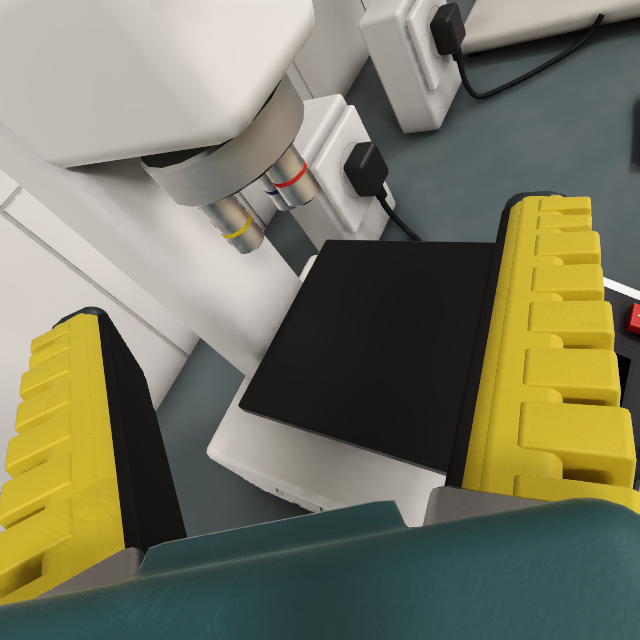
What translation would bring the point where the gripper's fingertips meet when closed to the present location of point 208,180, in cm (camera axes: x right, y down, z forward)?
(-3.7, -4.4, 4.3)

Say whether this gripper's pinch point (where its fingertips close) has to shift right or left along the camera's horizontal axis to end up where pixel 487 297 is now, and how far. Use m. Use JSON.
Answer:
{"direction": "right", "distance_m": 0.036}

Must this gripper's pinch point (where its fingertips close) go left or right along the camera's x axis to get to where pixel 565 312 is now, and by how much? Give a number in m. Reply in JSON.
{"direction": "right", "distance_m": 0.044}

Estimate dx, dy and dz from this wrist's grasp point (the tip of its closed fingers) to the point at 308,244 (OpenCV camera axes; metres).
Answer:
(-0.010, -0.083, 0.455)

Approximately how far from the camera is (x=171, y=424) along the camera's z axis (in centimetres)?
53.2

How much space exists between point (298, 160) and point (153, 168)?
0.056m

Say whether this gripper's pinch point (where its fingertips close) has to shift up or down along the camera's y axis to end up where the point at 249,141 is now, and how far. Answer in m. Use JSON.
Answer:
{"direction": "up", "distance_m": 0.057}

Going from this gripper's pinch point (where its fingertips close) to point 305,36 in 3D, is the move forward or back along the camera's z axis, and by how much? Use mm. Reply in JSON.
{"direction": "forward", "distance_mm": 31}

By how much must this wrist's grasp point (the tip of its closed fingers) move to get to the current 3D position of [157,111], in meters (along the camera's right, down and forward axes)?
(-0.046, -0.057, 0.012)

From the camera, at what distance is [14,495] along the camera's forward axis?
8.3cm

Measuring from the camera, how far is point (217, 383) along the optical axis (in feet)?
1.752

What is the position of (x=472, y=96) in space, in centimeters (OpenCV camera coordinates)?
(17.9, -26.2, 59.0)

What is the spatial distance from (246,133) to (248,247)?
0.209ft

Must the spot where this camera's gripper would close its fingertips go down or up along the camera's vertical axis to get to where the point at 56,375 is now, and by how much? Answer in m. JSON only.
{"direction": "down", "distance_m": 0.019}

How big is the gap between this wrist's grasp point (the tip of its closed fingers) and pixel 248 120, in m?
0.061

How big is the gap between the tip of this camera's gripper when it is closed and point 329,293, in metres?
0.199

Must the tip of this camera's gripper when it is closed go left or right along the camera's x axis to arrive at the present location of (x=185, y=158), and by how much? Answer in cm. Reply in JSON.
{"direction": "left", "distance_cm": 4.4}

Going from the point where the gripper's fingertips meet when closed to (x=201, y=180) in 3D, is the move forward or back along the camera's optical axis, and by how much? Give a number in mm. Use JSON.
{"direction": "forward", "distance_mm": 43}

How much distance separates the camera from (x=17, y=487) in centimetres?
8.4
